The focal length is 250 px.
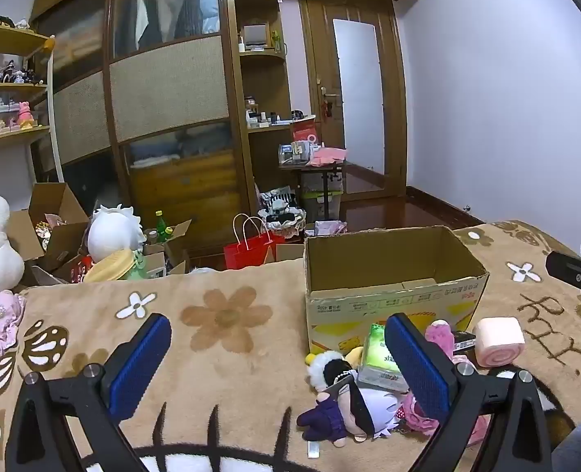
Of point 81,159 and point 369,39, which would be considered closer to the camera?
point 81,159

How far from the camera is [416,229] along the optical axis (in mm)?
373

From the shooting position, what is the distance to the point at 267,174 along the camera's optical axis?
1.553m

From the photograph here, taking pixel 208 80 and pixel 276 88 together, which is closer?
pixel 208 80

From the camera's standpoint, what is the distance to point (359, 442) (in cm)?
19.2

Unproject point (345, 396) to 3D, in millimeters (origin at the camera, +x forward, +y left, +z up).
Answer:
(212, -57, -159)

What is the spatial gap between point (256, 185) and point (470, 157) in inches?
60.71

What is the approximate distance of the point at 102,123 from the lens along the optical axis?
999 mm

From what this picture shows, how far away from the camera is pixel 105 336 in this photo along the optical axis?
0.330 m

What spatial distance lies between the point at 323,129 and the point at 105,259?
1738 millimetres

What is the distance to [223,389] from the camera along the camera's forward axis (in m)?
0.265

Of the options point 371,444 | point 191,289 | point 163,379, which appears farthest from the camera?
point 191,289

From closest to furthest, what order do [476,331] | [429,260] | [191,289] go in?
[476,331] < [429,260] < [191,289]

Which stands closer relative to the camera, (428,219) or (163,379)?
(163,379)

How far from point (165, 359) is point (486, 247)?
0.695 metres

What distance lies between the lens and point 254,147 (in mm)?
1445

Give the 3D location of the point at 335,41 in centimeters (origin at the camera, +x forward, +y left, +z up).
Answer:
(158.1, -38.3, 157.6)

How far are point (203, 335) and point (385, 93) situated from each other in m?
2.259

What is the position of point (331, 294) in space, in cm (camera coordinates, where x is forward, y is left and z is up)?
(41.8, -7.0, -9.8)

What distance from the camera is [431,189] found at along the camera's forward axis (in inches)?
76.76

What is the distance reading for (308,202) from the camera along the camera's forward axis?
1685 mm

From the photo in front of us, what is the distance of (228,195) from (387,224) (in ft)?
3.710

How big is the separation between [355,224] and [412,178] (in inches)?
36.34
